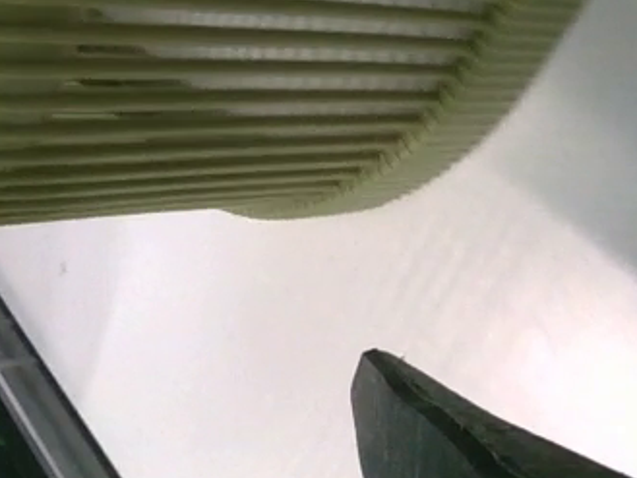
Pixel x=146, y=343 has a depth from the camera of twenty-nine centimetres.
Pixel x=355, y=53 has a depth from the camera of fifteen centimetres.
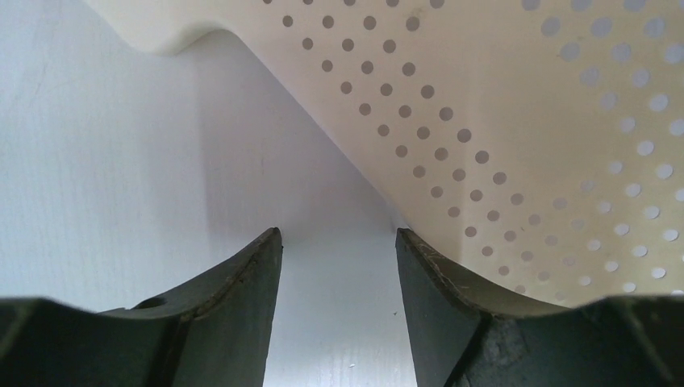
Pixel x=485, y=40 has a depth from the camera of thirteen centimetres.
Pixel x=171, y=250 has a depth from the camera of fifteen centimetres.
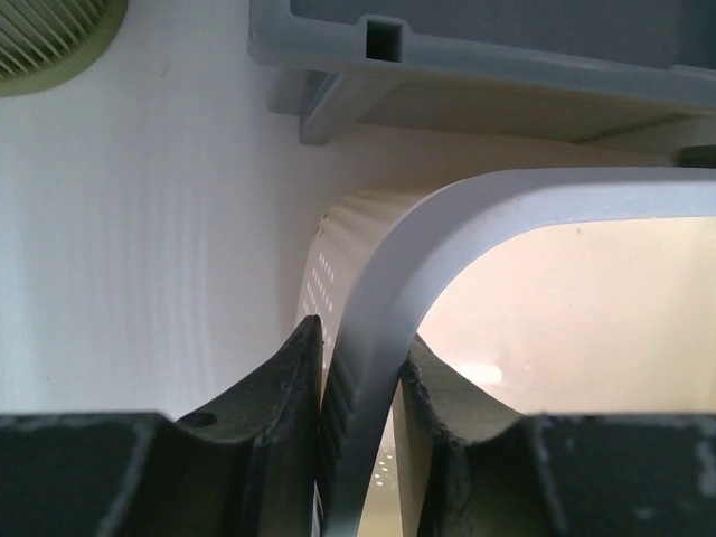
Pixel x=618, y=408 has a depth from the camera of thirty-eight centimetres.
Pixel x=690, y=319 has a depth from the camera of thirty-eight centimetres.
